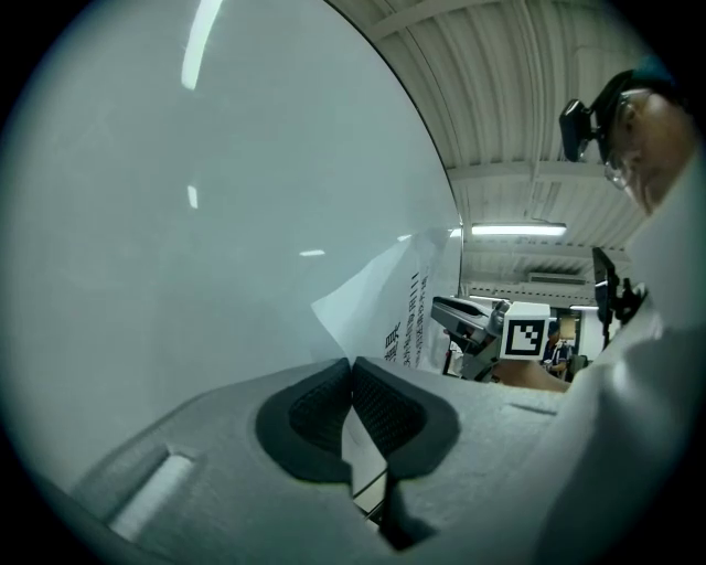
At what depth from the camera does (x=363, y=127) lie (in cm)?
12.6

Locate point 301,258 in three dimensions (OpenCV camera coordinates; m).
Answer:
(-0.032, -0.013, 0.099)

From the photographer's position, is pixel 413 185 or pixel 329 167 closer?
pixel 329 167

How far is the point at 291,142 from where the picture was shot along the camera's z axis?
8.2 centimetres

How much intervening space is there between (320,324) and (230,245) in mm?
77

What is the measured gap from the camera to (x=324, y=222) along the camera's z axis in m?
0.11

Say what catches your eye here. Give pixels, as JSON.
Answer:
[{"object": "paper", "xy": [381, 309]}]

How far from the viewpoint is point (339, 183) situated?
4.49 inches

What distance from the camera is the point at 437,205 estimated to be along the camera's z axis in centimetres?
31.4

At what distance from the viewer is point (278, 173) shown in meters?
0.08

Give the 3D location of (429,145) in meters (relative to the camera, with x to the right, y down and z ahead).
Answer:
(0.167, -0.296, 0.286)

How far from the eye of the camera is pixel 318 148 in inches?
3.79

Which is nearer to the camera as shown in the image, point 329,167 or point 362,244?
point 329,167

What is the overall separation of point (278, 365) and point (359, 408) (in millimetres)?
60

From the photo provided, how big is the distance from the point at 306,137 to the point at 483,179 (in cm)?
217.0

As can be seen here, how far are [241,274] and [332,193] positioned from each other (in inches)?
3.18

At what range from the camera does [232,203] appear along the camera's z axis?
6.6cm

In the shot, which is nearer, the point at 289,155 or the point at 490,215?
the point at 289,155
